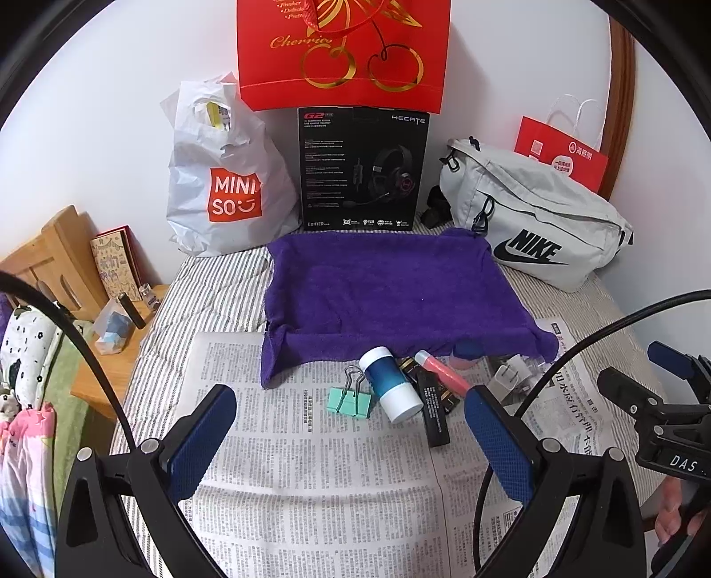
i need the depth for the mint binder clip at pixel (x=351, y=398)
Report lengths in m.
Roughly 0.257 m from the viewpoint.
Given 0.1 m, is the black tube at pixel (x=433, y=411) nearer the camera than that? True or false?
False
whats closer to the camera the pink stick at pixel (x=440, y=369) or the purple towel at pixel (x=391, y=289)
The pink stick, by the look of it.
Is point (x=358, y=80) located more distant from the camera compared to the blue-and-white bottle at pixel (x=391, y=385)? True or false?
True
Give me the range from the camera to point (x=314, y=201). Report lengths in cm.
Around 45.1 cm.
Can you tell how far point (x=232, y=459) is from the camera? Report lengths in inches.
Point (x=232, y=459) sits about 8.6 in away.
